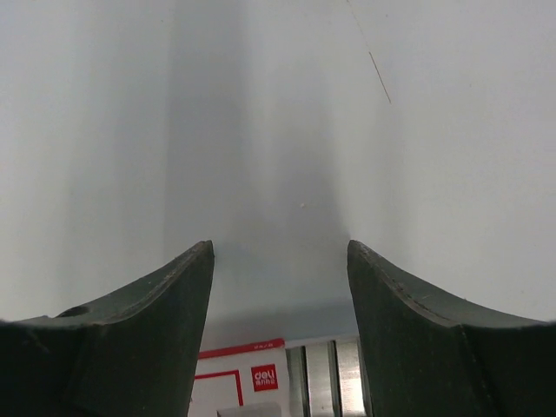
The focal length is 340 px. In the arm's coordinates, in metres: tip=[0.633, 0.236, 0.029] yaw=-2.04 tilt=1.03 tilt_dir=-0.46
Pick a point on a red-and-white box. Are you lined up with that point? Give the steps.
Red-and-white box: at (243, 378)
Where the gripper would land if lowered vertically: (279, 249)
Offset right in the picture ≈ -0.015 m
Offset up in the picture ≈ -0.052 m
Picture right, in the arm's axes = (cos(yaw), sin(yaw)) = (cos(-2.04), sin(-2.04)) = (-0.452, -0.892)
Picture up, in the arm's axes = (-sin(yaw), cos(yaw)) = (0.892, -0.452)
Move = offset right · picture right + offset up · picture up = -0.015 · (-0.452, -0.892) + (-0.052) · (0.892, -0.452) = (-0.040, 0.037) m
New position = tip + move = (0.633, 0.236) + (-0.040, 0.037) = (0.593, 0.273) m
Distance to move = √((-0.040)² + 0.037²) = 0.054 m
Lined up (within 0.02 m)? 0.054 ≥ 0.02, so no
